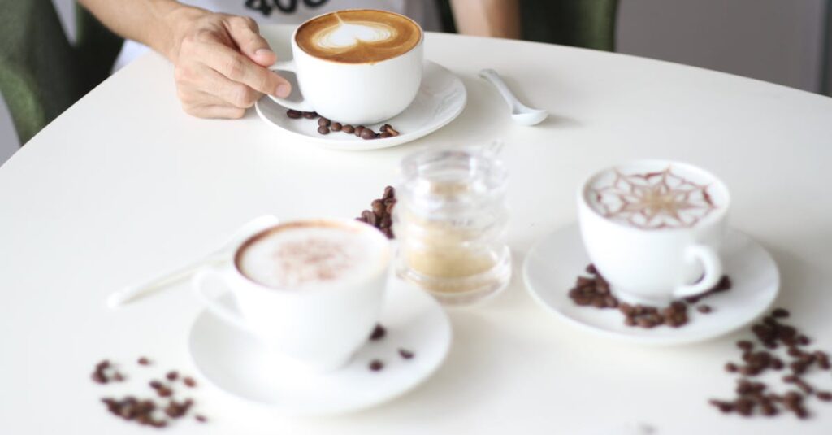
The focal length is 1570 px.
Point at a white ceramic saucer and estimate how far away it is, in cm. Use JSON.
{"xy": [338, 387], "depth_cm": 88.2}
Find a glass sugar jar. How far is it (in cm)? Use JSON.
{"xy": [452, 224], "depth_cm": 96.4}
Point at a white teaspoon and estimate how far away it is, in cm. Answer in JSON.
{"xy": [193, 266], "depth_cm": 100.9}
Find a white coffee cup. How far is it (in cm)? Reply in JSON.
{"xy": [306, 305], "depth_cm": 84.5}
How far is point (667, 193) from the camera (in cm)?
93.9
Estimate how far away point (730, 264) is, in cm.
96.8
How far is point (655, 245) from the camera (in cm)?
89.3
